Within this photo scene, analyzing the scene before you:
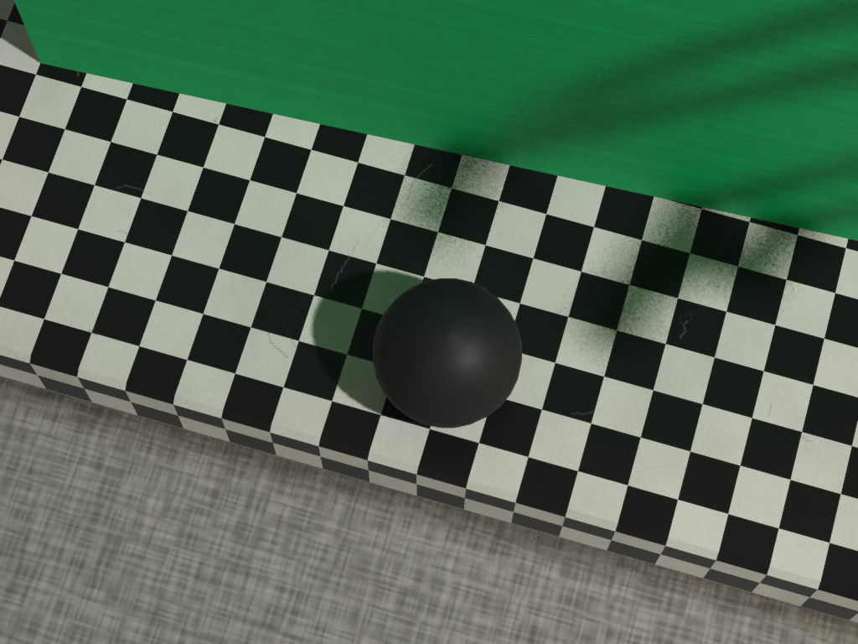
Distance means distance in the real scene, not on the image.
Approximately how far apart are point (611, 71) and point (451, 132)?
72mm

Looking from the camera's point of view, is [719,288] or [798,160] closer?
[798,160]

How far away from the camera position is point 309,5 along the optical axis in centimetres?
49.5

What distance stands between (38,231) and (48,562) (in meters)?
0.770

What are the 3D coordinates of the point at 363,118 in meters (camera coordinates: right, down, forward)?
(-0.019, -0.058, 0.554)

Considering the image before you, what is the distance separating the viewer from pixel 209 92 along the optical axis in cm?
56.2

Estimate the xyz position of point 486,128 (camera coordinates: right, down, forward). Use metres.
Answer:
(0.016, -0.054, 0.541)

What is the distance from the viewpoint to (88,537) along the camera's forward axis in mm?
1293

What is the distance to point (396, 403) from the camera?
0.515 m

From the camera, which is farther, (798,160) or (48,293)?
(48,293)

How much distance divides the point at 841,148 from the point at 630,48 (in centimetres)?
6.7

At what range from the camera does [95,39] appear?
0.546 metres

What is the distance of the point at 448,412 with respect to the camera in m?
0.509

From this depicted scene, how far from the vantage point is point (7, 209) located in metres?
0.556

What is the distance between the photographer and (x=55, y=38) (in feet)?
1.810

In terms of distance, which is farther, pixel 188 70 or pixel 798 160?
pixel 188 70

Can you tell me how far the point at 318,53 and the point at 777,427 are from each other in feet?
0.536

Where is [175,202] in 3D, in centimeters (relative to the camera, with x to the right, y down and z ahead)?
(-7.3, -3.4, 55.7)

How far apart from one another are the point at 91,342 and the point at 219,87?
0.270 ft

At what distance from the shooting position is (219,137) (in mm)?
563

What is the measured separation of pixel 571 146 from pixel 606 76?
1.86 inches
